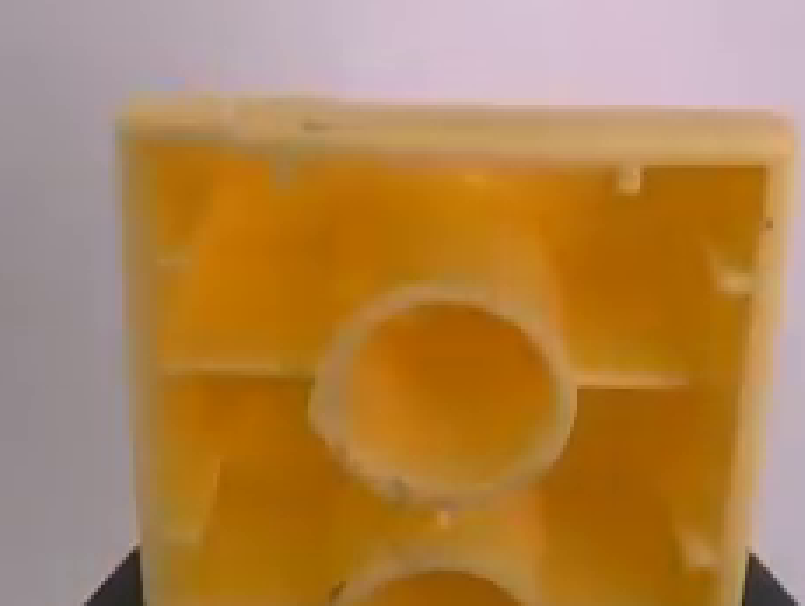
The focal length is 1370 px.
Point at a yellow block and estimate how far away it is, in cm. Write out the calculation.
Pixel: (456, 488)
Edge pixels: (142, 489), (751, 505)
Apparent size = √((751 - 142)² + (505 - 489)²) = 609 px
True size ≈ 3.2 cm
Depth = focal length × true size / apparent size = 1370 × 3.2 / 609 = 7.2 cm
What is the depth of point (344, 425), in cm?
7.0
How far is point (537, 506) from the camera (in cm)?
7.8
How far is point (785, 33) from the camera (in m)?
0.266
